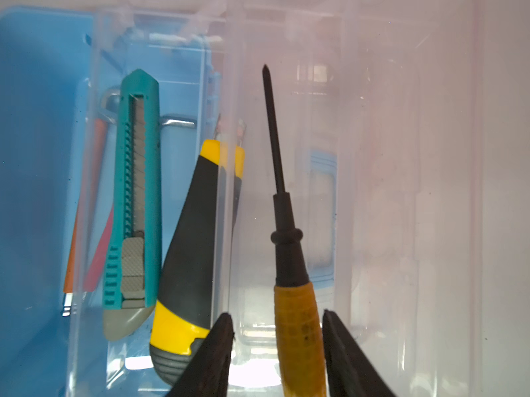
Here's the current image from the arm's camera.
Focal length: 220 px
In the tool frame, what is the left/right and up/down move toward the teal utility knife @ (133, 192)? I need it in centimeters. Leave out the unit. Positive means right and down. (-8.7, -2.7)
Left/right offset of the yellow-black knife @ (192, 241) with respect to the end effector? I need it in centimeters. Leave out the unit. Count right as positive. -4.8
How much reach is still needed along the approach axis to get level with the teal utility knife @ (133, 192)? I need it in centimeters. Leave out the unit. 6.8
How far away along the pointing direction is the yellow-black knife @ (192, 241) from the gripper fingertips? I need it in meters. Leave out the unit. 0.051
